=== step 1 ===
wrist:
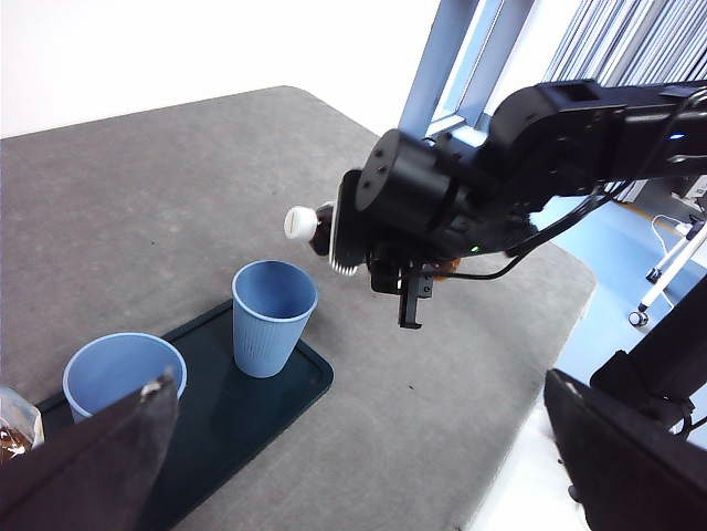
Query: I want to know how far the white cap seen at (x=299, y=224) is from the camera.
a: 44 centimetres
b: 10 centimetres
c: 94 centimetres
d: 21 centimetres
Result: a
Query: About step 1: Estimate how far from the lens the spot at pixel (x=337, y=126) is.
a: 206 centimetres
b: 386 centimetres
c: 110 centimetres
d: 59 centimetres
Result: c
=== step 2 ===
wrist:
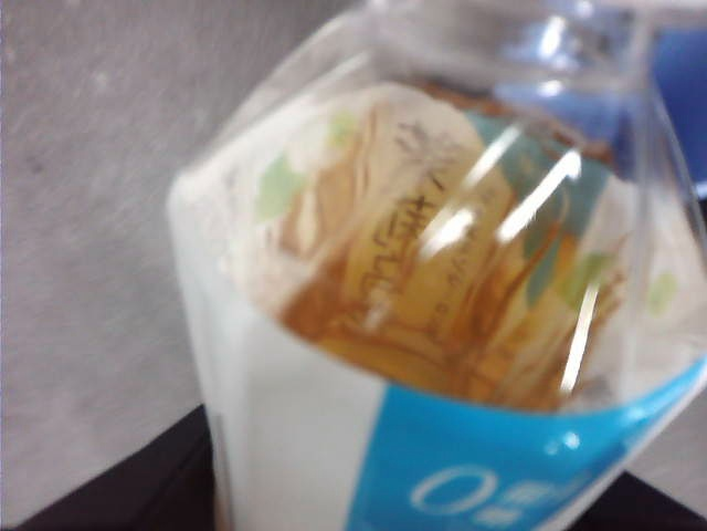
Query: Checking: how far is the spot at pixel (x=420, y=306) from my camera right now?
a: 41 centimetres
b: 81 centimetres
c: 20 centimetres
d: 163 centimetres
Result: c
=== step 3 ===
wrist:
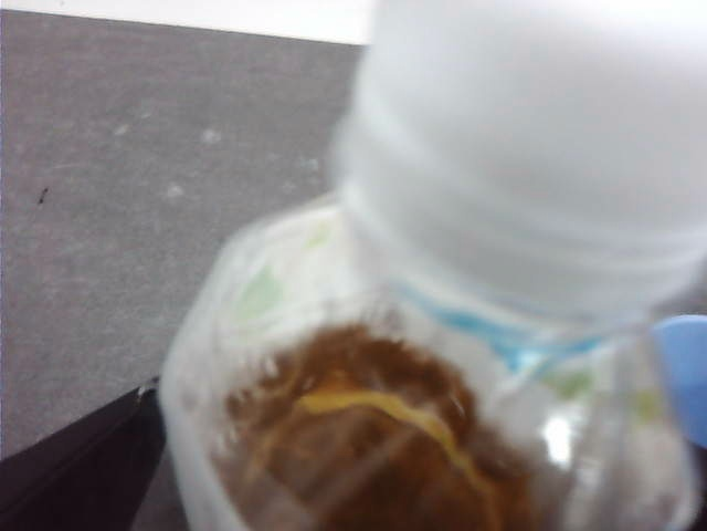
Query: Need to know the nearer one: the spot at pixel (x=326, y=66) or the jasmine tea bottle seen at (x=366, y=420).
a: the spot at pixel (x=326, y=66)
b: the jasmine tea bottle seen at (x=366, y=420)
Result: b
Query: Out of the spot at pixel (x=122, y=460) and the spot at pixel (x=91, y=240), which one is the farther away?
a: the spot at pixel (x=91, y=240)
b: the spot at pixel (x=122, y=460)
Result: a
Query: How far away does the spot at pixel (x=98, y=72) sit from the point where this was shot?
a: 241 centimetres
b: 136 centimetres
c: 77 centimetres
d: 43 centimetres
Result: d
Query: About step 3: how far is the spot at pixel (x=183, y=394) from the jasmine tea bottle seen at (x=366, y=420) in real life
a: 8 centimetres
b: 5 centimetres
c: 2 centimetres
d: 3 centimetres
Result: a
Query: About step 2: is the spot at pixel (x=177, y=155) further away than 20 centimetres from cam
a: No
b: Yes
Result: b
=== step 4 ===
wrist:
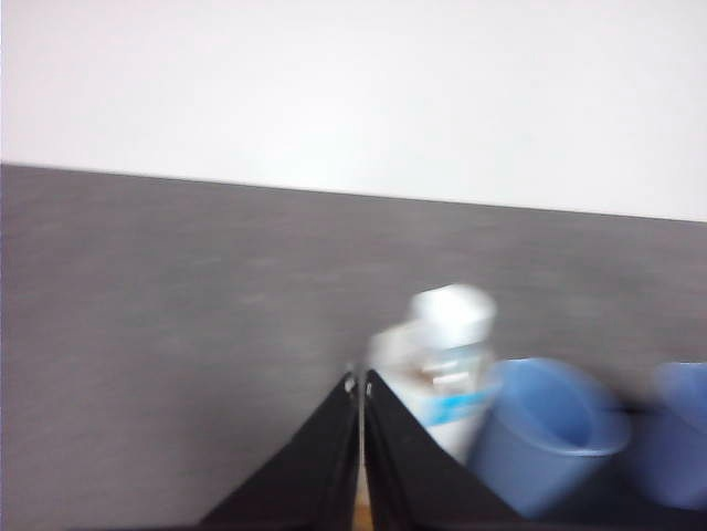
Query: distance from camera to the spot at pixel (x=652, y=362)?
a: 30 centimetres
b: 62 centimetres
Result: b
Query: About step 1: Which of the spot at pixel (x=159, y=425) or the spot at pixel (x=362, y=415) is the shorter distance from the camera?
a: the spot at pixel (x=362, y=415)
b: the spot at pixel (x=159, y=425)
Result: b
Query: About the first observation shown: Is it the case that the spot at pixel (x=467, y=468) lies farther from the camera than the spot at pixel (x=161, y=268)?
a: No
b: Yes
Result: a
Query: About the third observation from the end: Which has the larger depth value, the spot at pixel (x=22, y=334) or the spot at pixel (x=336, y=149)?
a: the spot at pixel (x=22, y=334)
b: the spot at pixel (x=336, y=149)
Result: a
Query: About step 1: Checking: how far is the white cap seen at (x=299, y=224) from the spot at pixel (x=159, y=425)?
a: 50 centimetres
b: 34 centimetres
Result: b
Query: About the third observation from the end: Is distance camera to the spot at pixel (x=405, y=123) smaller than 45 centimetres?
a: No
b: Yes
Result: b
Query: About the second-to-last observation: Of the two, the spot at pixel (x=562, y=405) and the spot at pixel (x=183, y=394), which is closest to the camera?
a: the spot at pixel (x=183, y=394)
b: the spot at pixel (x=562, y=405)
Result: b
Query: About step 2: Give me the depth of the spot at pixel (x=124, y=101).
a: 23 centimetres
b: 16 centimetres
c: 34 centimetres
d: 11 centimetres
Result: c
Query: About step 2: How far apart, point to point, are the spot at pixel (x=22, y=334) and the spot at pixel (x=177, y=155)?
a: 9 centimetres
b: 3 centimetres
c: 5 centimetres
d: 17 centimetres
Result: d
